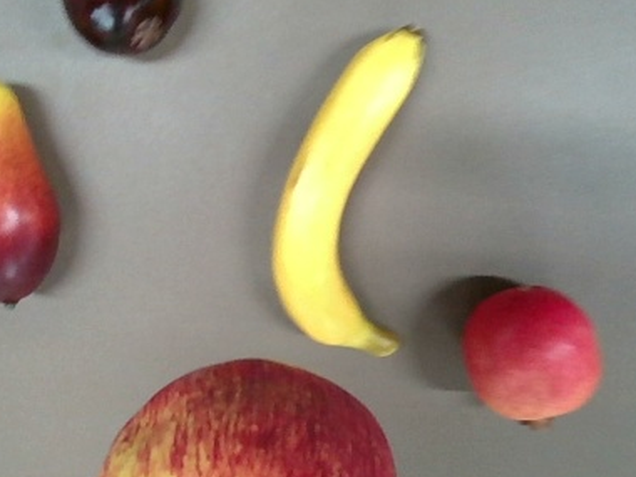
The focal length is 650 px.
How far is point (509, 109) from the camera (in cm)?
38.1
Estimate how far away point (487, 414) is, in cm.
43.6
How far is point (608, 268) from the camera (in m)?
0.410
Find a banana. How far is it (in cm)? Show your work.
Position in the image: (377, 81)
Edges: (330, 344), (357, 52)
Apparent span = √((357 − 330)² + (344 − 52)²) = 293 px
Real span ≈ 16.6 cm
Distance = focal length × real span / apparent span = 650 × 16.6 / 293 = 36.8 cm
